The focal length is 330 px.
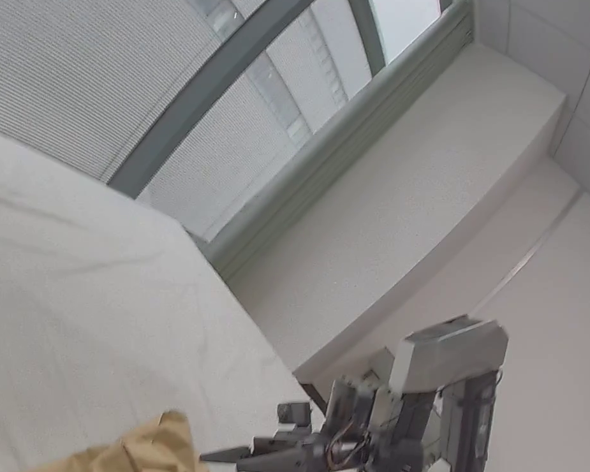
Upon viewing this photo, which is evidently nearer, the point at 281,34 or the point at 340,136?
the point at 281,34

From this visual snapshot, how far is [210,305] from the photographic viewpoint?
109.0 centimetres

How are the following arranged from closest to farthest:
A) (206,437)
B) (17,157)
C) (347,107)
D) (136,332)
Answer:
1. (206,437)
2. (136,332)
3. (17,157)
4. (347,107)

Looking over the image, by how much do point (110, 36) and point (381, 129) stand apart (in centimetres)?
178.5

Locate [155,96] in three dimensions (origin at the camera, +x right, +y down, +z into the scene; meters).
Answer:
(-0.568, -0.654, 1.397)

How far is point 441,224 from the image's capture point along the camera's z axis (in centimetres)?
217.1

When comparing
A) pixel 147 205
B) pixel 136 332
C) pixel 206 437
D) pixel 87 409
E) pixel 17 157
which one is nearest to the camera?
pixel 87 409

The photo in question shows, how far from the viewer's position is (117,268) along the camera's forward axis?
73.4 cm

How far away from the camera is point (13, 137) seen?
3.165 feet

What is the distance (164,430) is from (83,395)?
129mm

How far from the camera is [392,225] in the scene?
87.89 inches

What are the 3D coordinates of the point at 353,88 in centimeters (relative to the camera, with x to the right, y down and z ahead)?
(39.8, -92.3, 217.8)

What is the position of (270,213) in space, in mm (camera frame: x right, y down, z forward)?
(-149, -137, 2118)

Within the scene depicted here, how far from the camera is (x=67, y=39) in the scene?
97.3 cm

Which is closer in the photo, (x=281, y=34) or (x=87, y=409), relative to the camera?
(x=87, y=409)

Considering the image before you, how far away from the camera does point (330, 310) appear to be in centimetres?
215.2

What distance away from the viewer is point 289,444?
1.002ft

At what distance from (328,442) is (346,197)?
212.0cm

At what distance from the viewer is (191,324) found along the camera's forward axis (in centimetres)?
83.6

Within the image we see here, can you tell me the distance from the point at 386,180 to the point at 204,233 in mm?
1243

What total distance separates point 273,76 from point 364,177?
0.963 metres

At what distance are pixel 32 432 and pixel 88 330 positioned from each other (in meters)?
0.243

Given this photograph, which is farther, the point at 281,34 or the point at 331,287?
the point at 331,287
